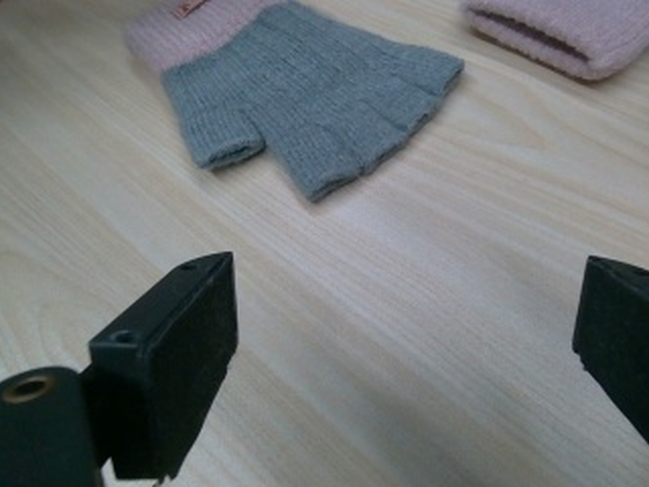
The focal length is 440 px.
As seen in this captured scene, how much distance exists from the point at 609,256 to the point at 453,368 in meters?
0.07

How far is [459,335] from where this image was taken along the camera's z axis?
136 millimetres

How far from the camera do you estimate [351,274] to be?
15.4 centimetres

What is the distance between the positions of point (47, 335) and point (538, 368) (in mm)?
165

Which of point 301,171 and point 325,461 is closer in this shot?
point 325,461

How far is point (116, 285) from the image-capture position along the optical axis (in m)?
0.17

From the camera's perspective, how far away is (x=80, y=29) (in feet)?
0.88

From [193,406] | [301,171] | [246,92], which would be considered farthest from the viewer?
[246,92]

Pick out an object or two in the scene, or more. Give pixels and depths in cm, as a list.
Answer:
- glove [309, 92]: 19.4 cm

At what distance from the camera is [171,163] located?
0.20 meters

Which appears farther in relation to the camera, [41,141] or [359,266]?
[41,141]

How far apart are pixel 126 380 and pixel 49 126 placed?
20.7 centimetres

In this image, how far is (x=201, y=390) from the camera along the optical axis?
0.265ft

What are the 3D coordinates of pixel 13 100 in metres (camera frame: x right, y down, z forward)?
(-0.160, -0.074, 0.242)

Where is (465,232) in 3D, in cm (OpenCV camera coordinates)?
(5.1, -0.4, 15.5)

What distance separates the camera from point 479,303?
140 millimetres

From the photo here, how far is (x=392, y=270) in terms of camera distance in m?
0.15

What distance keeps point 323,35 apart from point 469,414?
0.586 feet
